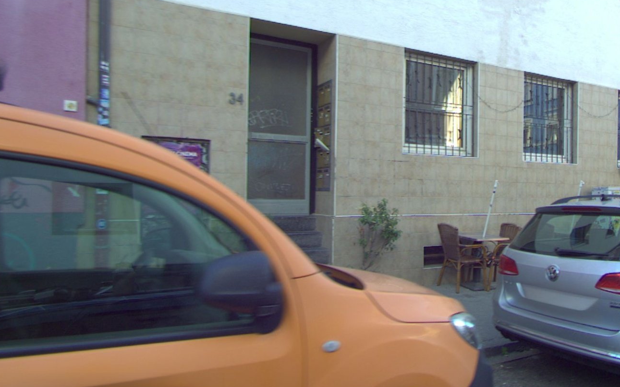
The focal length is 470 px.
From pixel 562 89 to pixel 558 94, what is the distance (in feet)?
0.63

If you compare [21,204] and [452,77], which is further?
[452,77]

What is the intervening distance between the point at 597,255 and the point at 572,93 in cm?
622

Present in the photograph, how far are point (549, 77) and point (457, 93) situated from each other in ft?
6.97

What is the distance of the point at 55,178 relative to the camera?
1.50 metres

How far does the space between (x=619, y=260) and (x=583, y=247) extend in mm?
247

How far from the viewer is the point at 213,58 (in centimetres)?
558

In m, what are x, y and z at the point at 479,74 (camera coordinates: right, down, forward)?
(2.70, -1.81, 7.19)

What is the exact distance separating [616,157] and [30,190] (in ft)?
33.7

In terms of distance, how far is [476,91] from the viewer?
23.6 ft

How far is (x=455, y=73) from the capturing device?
722 cm

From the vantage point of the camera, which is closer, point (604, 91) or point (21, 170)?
point (21, 170)

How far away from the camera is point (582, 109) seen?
8183 mm

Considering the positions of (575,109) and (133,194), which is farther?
(575,109)

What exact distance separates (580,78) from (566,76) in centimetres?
32

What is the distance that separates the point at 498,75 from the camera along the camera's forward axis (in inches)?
288

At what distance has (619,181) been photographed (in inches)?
341

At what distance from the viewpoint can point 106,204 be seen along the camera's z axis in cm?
155

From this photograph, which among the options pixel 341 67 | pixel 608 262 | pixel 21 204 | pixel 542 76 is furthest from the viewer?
pixel 542 76

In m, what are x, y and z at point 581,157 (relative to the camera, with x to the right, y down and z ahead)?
(5.03, -0.64, 8.20)

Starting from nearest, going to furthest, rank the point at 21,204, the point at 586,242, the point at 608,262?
the point at 21,204
the point at 608,262
the point at 586,242

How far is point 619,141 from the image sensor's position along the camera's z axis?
9806 mm

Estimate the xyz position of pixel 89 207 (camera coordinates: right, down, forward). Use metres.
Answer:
(-0.66, 0.04, 1.53)
